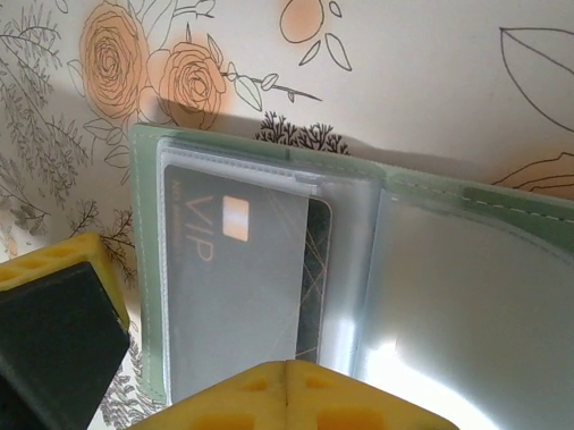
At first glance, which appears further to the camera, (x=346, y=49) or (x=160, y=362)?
(x=160, y=362)

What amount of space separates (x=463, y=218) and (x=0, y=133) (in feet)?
0.732

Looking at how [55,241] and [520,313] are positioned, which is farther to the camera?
[55,241]

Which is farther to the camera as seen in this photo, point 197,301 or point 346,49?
point 197,301

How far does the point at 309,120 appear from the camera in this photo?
111mm

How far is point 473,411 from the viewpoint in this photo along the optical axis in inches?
3.85

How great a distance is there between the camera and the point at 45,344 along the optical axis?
0.125m

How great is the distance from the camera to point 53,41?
0.172 m

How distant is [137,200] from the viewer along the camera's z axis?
0.155 meters

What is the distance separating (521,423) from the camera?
91 mm

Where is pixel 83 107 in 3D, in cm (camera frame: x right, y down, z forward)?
(-7.9, -4.2, 16.9)

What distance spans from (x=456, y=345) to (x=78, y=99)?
0.157 m

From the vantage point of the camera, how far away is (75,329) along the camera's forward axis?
0.134 meters

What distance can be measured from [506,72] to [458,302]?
0.047 metres

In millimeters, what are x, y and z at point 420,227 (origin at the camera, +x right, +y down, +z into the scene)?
(29, 3, 97)

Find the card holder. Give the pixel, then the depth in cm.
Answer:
(504, 205), 8.6 cm

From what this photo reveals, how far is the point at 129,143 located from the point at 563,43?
128mm

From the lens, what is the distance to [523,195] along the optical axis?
0.085 m
